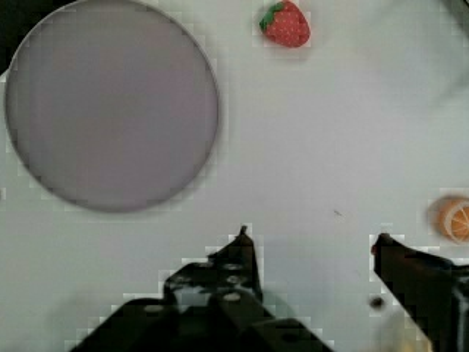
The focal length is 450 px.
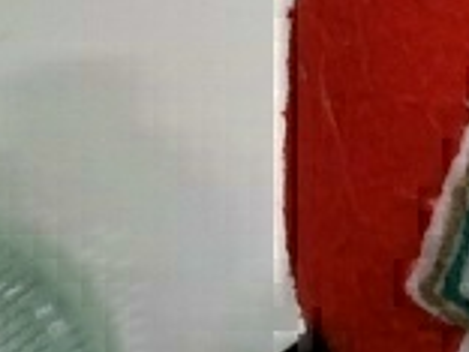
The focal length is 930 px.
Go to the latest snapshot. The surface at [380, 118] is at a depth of 12 cm.
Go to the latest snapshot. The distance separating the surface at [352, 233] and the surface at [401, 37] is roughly 3 cm.
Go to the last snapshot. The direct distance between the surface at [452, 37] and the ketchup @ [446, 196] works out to 2 cm.
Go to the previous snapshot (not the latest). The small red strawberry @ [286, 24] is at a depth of 51 cm.
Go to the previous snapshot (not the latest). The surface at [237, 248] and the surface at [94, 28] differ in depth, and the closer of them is the surface at [237, 248].
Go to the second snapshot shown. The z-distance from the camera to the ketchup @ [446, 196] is 12 cm.
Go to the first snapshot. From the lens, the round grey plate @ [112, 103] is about 48 cm away.
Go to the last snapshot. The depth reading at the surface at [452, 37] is 12 cm.
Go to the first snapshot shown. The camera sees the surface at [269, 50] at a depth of 53 cm.
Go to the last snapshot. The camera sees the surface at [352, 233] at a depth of 13 cm.
